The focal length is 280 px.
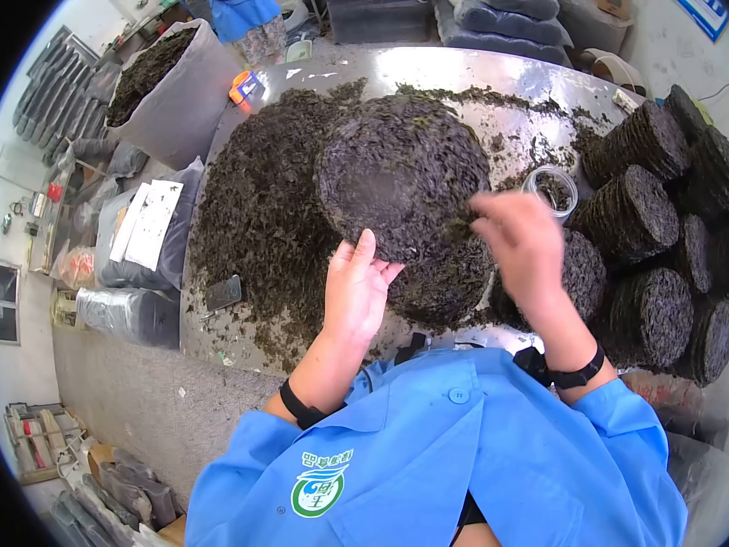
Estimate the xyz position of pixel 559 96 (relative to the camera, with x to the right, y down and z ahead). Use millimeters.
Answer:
(670, -637, 659)

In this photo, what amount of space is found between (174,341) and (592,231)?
1365mm

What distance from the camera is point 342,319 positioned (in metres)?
0.279

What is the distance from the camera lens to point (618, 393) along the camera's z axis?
197 mm

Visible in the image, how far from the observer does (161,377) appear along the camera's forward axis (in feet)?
5.244

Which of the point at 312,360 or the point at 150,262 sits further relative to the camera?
the point at 150,262

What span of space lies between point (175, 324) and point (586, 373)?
1200 mm

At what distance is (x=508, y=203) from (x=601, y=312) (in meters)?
0.505

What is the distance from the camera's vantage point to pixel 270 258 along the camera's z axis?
722mm

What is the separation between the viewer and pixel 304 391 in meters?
0.287

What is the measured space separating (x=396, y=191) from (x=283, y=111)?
2.553 feet

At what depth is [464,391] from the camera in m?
0.251

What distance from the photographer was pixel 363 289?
28.4cm

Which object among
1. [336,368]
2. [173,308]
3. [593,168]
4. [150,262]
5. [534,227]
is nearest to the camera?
[534,227]

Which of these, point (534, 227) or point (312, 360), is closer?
point (534, 227)

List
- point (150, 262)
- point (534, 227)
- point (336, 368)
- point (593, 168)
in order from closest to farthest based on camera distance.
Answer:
point (534, 227), point (336, 368), point (593, 168), point (150, 262)

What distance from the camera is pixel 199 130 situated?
874 mm

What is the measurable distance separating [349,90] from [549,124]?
2.207 ft

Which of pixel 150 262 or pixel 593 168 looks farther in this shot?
pixel 150 262

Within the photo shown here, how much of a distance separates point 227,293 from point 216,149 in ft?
1.829

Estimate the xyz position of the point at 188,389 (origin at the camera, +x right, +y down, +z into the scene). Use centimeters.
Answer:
(-121.0, 77.4, 150.6)

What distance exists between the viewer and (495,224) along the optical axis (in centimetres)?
22.9

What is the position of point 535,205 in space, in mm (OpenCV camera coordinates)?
(150, -61, 209)
